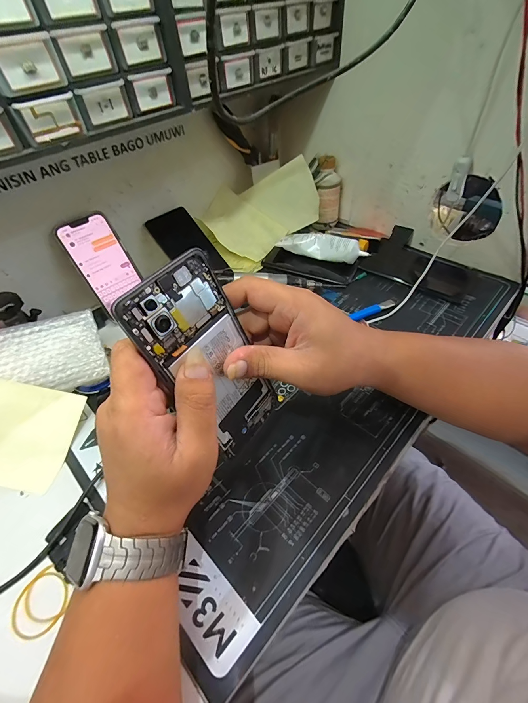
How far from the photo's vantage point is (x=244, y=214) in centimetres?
58.9

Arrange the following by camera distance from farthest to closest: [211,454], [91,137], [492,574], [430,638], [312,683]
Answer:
[492,574] → [312,683] → [430,638] → [91,137] → [211,454]

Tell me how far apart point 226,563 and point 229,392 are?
150 millimetres

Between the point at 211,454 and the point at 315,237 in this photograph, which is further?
the point at 315,237

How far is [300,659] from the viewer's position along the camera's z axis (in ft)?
1.313

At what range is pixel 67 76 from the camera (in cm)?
27.1

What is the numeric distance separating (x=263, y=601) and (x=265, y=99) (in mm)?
680

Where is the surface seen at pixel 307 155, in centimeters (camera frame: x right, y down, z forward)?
(9.3, -41.6, 65.6)

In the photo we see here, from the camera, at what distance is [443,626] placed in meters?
0.332

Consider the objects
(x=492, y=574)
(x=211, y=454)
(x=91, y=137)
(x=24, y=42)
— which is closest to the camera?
(x=211, y=454)

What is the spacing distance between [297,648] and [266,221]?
2.135ft

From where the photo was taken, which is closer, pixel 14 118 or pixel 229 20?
pixel 14 118

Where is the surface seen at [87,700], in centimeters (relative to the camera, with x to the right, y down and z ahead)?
(-9.4, 18.7, 17.0)

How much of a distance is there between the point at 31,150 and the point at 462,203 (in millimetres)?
1054

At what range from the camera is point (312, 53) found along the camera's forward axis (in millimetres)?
433

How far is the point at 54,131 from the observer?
277 mm

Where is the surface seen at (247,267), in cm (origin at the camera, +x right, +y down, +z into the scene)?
(-2.9, -15.1, 55.8)

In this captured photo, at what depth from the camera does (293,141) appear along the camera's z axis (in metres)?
0.638

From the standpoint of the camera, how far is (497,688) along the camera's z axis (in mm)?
254

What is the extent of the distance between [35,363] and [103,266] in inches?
6.65

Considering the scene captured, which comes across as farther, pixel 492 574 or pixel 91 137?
pixel 492 574

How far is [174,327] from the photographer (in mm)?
207

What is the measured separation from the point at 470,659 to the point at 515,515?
933 millimetres
